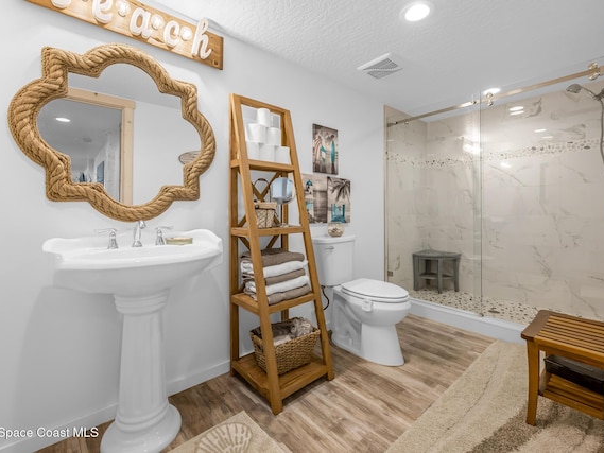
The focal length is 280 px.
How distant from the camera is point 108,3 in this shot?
1306 millimetres

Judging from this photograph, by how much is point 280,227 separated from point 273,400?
0.92m

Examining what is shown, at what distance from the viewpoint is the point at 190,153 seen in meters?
1.59

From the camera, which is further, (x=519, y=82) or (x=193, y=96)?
(x=519, y=82)

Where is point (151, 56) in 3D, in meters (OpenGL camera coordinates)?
(-0.81, 0.91, -1.47)

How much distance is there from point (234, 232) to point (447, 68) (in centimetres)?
209

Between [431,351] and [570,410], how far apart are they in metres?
0.75

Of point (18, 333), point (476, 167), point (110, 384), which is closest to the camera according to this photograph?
point (18, 333)

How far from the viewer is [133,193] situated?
55.7 inches

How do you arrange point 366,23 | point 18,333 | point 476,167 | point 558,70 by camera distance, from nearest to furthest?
point 18,333
point 366,23
point 558,70
point 476,167

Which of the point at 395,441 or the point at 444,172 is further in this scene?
the point at 444,172

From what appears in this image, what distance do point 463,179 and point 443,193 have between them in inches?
9.6

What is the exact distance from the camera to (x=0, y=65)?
3.66 feet

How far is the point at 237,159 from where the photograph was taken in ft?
5.36

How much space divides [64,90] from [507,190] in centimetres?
358

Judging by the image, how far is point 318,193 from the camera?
2304mm

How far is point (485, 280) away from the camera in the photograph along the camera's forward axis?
3.05m

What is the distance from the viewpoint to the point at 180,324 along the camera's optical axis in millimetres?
1598

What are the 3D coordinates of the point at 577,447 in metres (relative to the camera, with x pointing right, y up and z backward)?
(1.19, -0.96, -1.25)

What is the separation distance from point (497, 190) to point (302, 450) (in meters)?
2.99

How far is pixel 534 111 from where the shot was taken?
2.65 m

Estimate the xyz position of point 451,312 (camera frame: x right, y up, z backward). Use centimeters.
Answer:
(135, -78, -257)

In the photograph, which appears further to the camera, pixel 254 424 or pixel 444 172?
pixel 444 172
